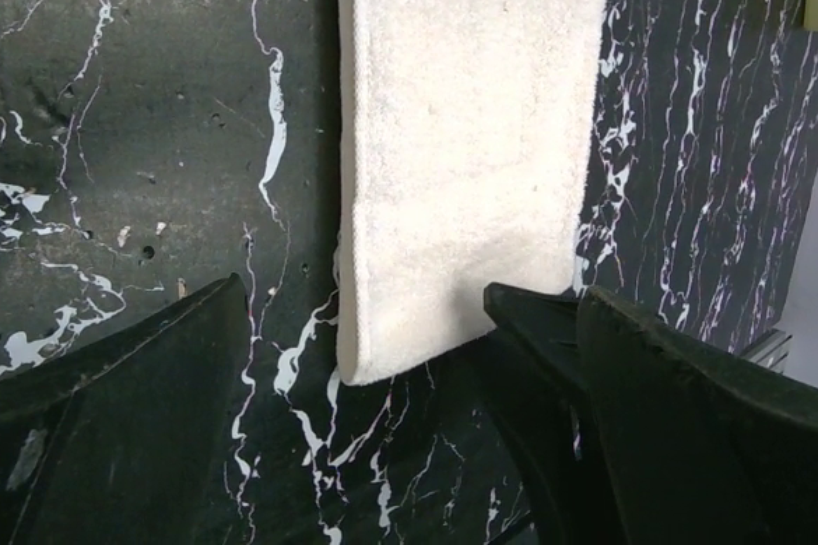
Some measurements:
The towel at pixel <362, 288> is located 9.7 centimetres from the end effector's fingertips.
